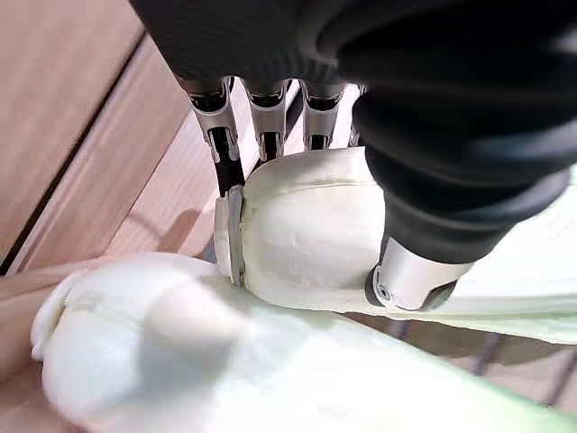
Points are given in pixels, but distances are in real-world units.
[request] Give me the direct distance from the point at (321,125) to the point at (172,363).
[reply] 12.6 centimetres.
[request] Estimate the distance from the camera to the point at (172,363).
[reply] 11.0 centimetres.
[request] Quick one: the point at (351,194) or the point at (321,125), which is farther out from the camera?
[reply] The point at (321,125).
